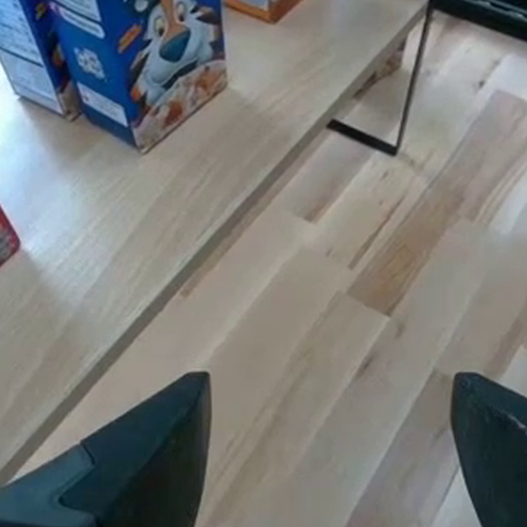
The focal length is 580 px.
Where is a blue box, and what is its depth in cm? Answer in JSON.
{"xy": [137, 20], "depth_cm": 25.2}
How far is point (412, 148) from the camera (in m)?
0.52
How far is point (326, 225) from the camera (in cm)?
47.1
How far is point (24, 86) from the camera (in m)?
0.31
